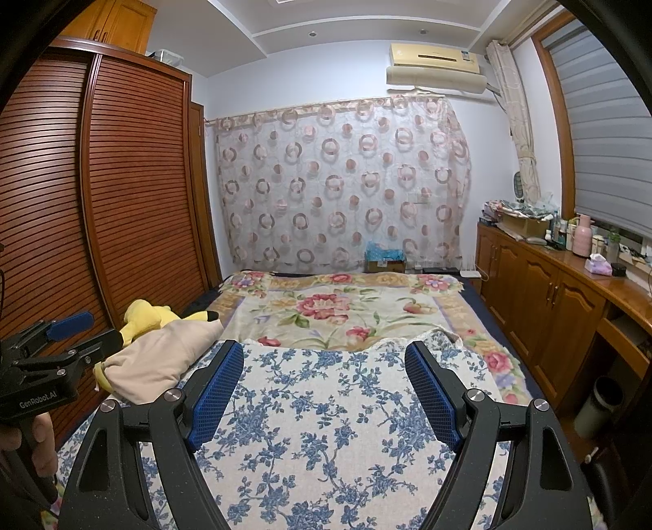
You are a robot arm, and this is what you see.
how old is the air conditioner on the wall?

can't tell from the photo

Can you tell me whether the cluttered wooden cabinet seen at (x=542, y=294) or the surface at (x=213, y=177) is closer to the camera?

The cluttered wooden cabinet seen at (x=542, y=294)

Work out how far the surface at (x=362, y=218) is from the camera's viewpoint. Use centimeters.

Approximately 201 cm

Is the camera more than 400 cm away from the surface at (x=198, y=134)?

No

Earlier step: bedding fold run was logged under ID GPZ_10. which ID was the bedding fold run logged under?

GPZ_10

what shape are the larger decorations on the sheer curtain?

rings

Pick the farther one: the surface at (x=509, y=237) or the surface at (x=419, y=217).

The surface at (x=419, y=217)

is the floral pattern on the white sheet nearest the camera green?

no, it's blue

